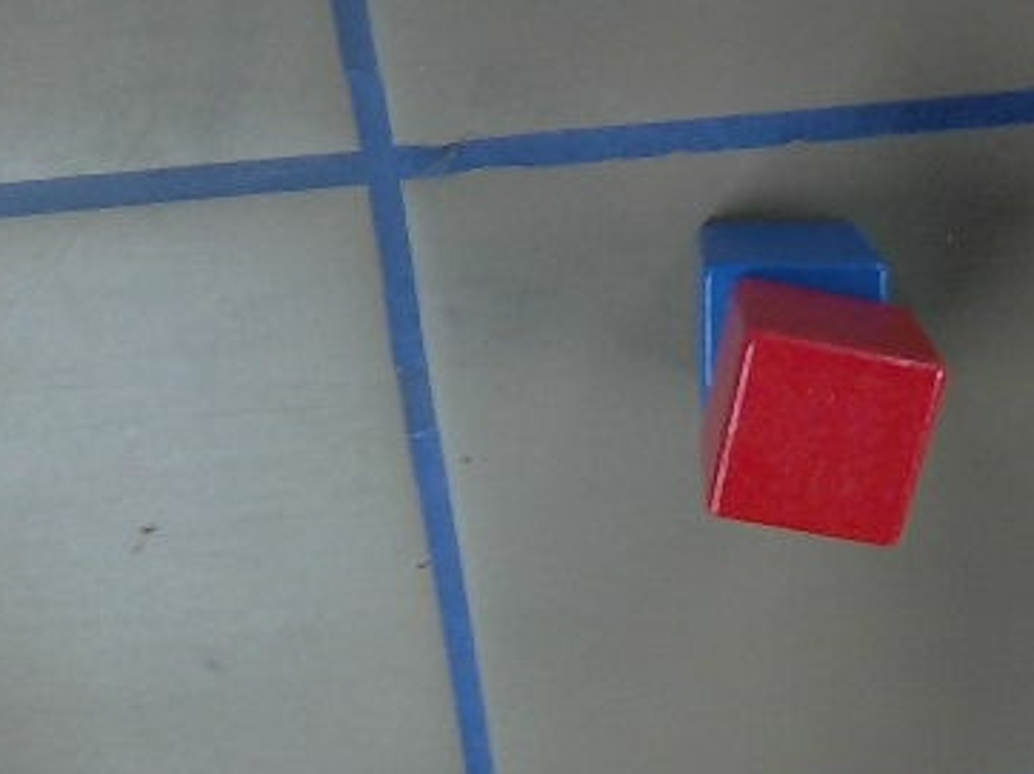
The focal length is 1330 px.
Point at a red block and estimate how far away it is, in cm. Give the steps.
Location: (821, 415)
Edge pixels: (799, 528), (845, 299)
Size in the image = sqrt((845 - 799)**2 + (528 - 299)**2) = 234 px
Real size ~ 6.0 cm
Depth = focal length * real size / size in the image = 1330 * 6.0 / 234 = 34.1 cm
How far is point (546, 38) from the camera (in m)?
0.376
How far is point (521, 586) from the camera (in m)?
0.441
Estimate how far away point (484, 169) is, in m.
0.389
